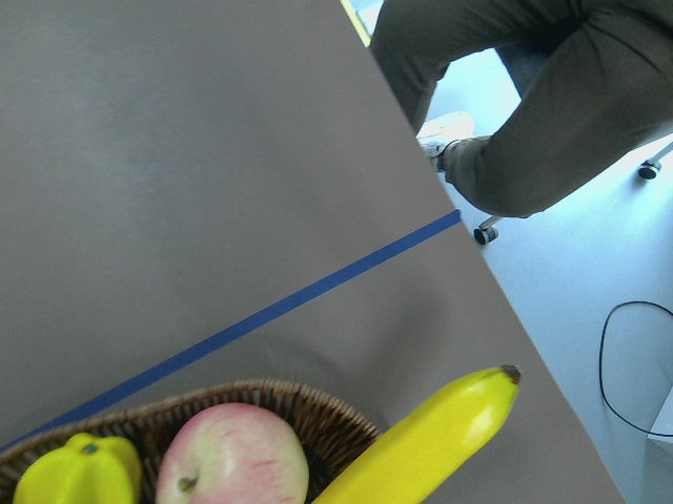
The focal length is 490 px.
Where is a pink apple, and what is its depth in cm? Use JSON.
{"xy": [237, 454], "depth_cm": 26.2}
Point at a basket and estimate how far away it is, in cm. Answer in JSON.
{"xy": [332, 433], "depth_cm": 30.8}
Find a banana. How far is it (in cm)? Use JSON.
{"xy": [407, 462], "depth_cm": 24.5}
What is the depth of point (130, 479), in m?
0.266
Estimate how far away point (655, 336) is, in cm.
127.4
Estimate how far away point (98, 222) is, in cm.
36.0
